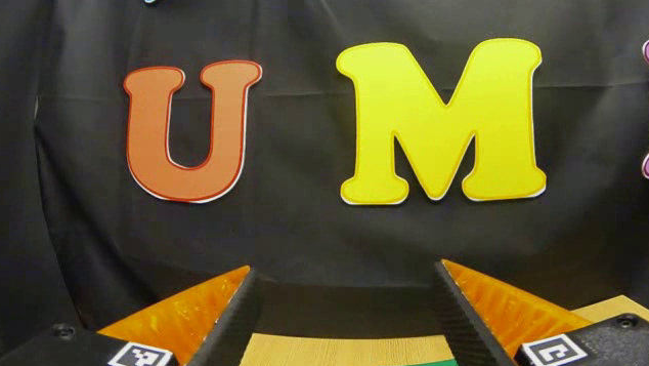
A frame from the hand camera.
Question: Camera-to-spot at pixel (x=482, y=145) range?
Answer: 43.4 centimetres

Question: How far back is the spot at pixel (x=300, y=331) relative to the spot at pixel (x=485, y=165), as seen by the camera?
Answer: 10.6 centimetres

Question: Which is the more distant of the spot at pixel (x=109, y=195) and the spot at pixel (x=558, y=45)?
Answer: the spot at pixel (x=109, y=195)

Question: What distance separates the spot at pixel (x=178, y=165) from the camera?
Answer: 49.9 centimetres

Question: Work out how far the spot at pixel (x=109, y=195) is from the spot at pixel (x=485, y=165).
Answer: 64.2 centimetres

